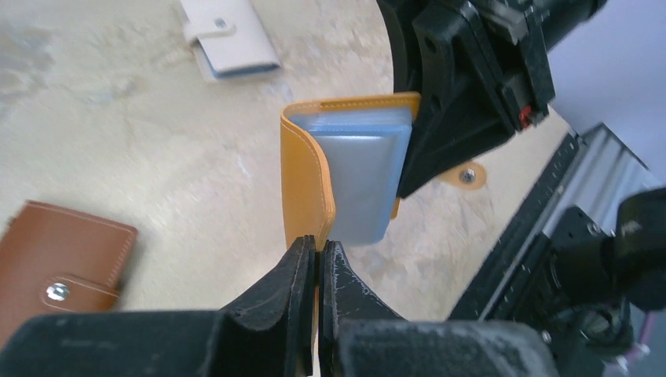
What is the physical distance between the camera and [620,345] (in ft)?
1.161

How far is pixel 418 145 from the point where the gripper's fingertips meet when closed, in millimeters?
85

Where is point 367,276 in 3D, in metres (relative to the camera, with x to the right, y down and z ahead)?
(0.028, 0.079, 0.309)

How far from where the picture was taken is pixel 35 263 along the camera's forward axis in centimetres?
21.5

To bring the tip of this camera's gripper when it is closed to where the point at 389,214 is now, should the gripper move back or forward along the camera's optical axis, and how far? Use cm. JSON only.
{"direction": "forward", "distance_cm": 6.5}

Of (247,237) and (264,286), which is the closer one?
(264,286)

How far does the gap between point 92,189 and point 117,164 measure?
0.089 feet

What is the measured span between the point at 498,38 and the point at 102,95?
0.314m

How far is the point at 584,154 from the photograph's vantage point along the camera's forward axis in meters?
0.496

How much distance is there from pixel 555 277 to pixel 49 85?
0.516 m

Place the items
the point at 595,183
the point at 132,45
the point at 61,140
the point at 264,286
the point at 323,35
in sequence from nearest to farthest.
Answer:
the point at 264,286 < the point at 61,140 < the point at 132,45 < the point at 323,35 < the point at 595,183

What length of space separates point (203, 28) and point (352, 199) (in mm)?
252

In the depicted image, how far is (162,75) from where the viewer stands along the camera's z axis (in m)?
0.321

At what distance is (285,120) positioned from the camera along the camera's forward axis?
16.7 centimetres

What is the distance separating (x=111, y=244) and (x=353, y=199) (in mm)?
173

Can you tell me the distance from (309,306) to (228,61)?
0.298m

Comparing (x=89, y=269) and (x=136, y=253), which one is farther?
(x=136, y=253)

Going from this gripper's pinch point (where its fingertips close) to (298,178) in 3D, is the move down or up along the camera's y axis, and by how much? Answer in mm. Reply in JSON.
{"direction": "up", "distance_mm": 30}

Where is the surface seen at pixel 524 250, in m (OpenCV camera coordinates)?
(0.216, 0.070, 0.389)

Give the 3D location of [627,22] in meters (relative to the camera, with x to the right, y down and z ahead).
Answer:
(0.380, -0.219, 0.440)

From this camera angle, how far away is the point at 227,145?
1.032 ft

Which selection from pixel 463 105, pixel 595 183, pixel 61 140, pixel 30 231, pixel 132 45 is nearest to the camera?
pixel 463 105

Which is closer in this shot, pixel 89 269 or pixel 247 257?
pixel 89 269

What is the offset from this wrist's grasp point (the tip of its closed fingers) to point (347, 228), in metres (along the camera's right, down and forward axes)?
(0.014, -0.001, 0.065)

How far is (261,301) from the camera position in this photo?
0.260ft

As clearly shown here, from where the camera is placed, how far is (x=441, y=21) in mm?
138

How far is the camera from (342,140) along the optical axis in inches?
6.83
